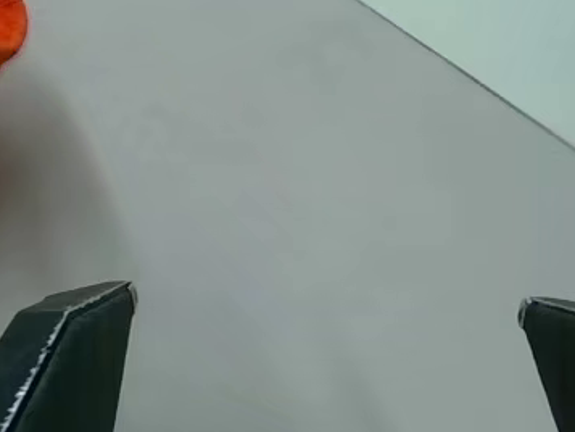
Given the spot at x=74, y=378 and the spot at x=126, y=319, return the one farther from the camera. the spot at x=126, y=319
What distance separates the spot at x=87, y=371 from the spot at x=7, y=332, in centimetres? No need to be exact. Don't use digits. one centimetre
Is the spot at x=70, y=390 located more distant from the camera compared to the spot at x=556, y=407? no
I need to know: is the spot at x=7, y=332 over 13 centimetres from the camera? no
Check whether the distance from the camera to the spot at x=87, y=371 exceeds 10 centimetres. no
